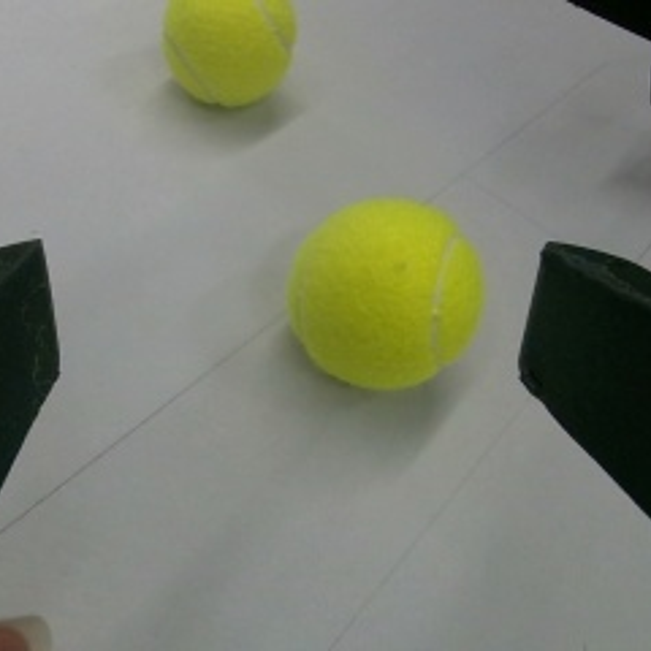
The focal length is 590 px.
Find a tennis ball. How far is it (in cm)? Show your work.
Pixel: (386, 283)
Endpoints: (288, 294), (481, 294)
Span in pixels = 481 − 288 = 193 px
Real span ≈ 6.2 cm
Distance from the camera = focal length × real span / span in pixels = 590 × 6.2 / 193 = 19.0 cm
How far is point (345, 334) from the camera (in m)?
0.19
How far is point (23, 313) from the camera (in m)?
0.09
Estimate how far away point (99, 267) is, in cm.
24.0
